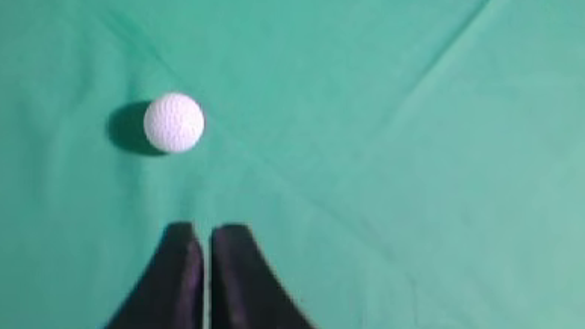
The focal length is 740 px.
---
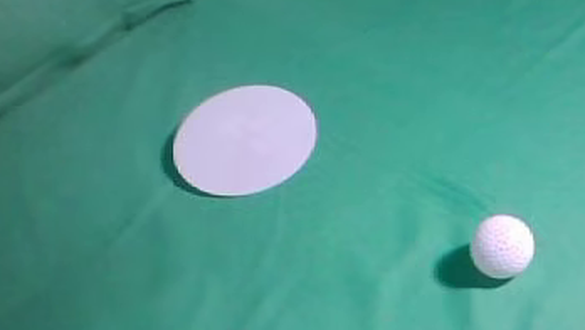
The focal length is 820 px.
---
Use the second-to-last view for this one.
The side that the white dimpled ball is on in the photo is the left.
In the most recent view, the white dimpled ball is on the right.
